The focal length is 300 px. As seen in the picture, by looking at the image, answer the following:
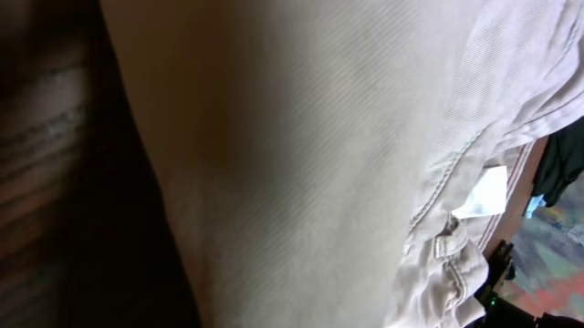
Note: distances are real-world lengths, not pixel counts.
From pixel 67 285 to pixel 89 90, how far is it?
0.055 m

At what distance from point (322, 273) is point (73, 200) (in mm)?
67

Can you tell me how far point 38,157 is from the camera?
0.070 m

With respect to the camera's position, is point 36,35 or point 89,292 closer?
point 36,35

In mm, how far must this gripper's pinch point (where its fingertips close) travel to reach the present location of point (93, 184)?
62

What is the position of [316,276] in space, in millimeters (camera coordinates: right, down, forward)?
(5, 24, 63)

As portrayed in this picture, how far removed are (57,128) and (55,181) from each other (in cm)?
1.4

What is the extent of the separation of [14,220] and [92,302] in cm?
3.4

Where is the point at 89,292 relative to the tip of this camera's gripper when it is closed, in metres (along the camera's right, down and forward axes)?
(-0.059, 0.004, -0.009)

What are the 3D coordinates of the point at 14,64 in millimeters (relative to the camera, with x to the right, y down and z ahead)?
(-59, -21, 62)

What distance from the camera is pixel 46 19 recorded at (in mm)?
63

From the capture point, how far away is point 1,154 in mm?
65

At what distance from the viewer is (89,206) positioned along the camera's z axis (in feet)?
0.262

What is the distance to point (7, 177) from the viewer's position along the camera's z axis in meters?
0.067

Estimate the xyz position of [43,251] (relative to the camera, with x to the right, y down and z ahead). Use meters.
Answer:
(-0.066, 0.023, 0.077)

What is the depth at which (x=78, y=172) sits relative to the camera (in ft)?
0.249

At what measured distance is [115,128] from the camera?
77 millimetres

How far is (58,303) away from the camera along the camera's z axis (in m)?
0.083

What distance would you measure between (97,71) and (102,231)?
0.044 m

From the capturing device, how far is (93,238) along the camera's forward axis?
0.272 ft
